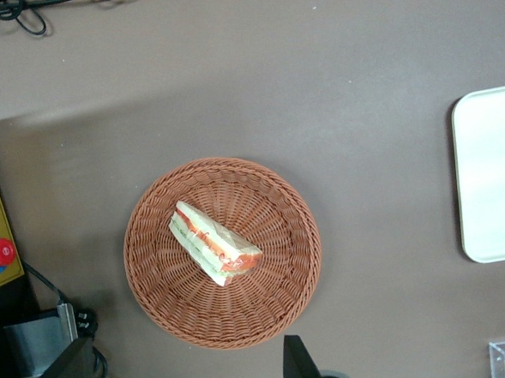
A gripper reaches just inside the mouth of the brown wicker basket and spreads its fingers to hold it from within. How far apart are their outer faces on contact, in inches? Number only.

10.7

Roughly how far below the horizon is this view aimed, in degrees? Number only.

86

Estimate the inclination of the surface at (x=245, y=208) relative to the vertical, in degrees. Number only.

85

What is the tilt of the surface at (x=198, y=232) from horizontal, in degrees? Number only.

38

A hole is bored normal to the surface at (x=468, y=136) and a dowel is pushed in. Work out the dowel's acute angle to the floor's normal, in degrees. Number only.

12

